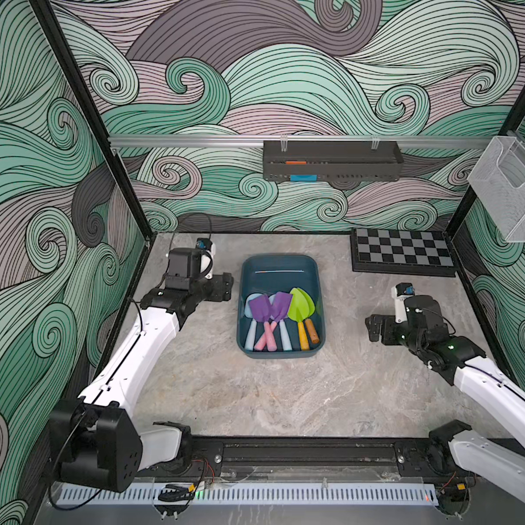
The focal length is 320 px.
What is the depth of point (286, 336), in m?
0.932
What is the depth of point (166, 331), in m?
0.532
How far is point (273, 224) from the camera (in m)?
1.248
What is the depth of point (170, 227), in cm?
126.5
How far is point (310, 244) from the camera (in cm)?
120.8
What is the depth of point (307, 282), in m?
1.081
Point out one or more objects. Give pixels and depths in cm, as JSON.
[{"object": "green shovel wooden handle", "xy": [309, 299], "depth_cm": 102.2}, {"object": "black folding chessboard", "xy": [418, 251], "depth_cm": 112.5}]
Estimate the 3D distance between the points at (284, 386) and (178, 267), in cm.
45.7
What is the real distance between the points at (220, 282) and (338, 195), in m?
0.612
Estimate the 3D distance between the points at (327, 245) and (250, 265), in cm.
31.3
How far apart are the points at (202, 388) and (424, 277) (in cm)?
79.9
